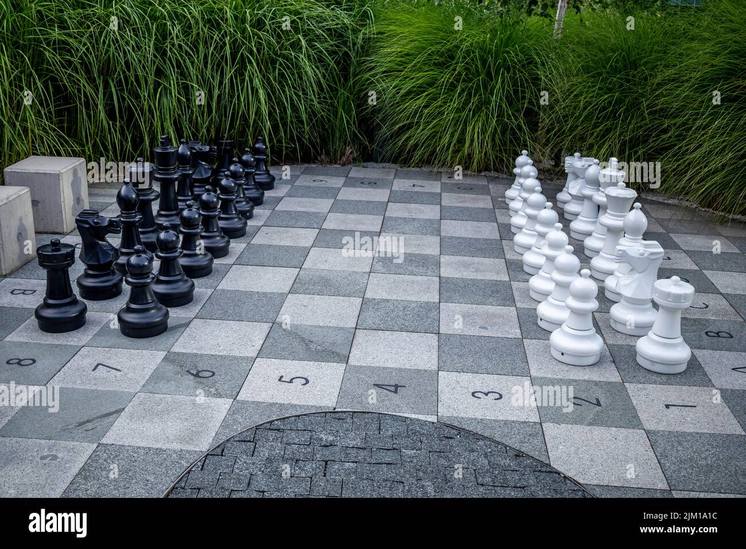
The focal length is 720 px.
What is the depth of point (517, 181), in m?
5.309
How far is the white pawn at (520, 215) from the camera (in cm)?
479.3
